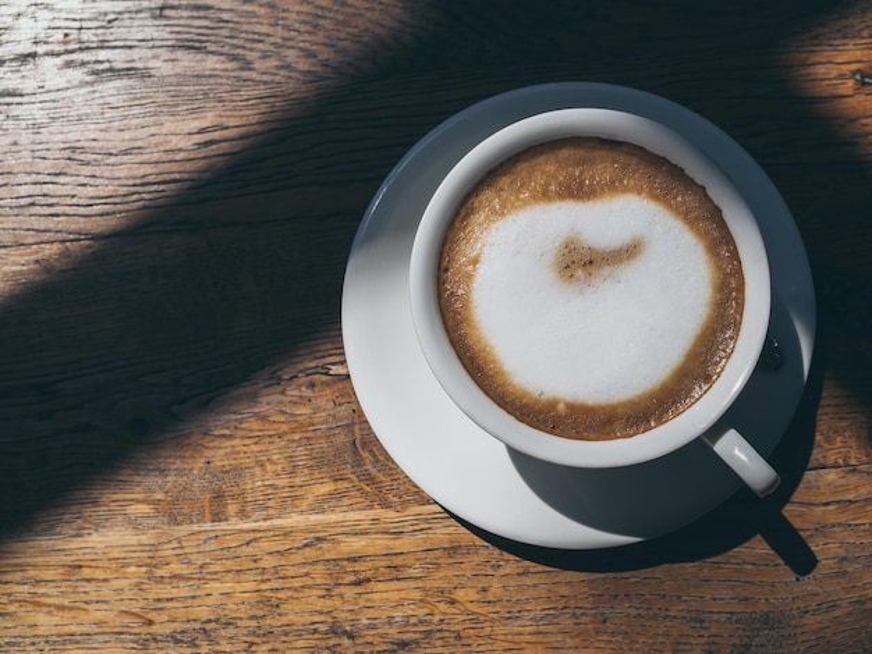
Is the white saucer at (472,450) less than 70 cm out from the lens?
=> Yes
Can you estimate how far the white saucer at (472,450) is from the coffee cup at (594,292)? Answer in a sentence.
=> From the coffee cup at (594,292) to the white saucer at (472,450) it is 6.9 cm.
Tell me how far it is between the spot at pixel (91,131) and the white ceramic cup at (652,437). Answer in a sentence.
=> The actual distance between the spot at pixel (91,131) and the white ceramic cup at (652,437) is close to 22.6 cm.
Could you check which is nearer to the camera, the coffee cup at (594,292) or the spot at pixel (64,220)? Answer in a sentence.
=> Of the two, the coffee cup at (594,292) and the spot at pixel (64,220), the one nearest the camera is the coffee cup at (594,292).
